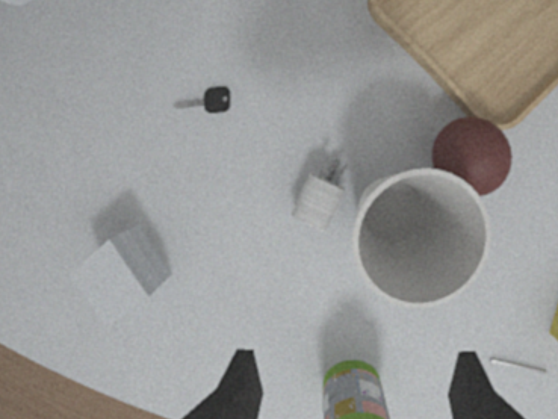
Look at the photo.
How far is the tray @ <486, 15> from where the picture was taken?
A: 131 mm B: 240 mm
B: 240 mm

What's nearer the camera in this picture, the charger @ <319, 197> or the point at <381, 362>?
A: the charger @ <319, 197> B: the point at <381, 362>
A: the charger @ <319, 197>

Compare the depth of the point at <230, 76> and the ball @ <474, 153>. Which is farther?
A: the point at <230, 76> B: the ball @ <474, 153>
A: the point at <230, 76>

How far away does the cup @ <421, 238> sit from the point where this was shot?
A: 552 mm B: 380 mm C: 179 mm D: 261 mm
D: 261 mm

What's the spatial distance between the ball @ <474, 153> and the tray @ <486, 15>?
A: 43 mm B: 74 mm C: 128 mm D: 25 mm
C: 128 mm

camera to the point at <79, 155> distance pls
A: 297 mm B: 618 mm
A: 297 mm

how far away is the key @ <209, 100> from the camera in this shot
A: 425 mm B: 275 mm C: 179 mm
B: 275 mm

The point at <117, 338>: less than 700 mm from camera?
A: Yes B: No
A: Yes

